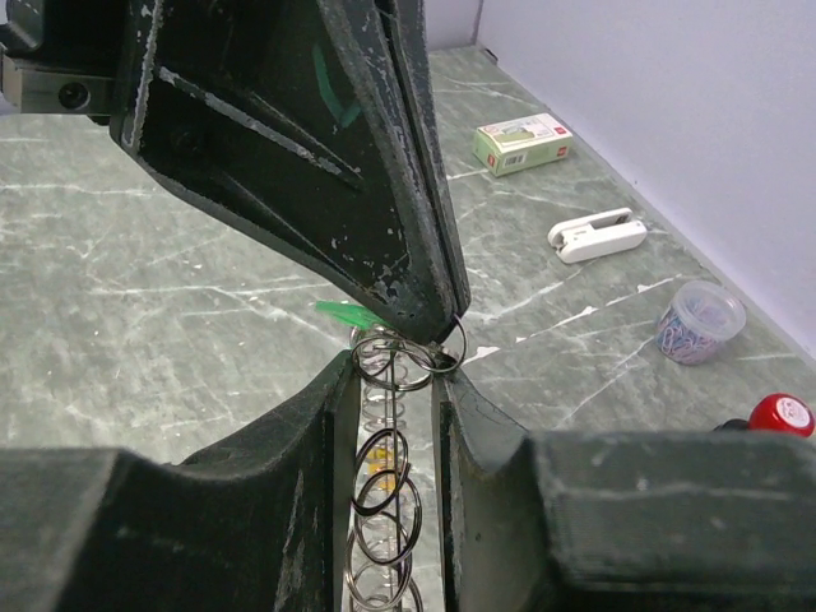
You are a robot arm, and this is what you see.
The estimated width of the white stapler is 4.3 centimeters.
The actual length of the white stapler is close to 9.9 centimeters.
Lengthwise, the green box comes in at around 11.8 centimeters.
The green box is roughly 5.9 centimeters across.
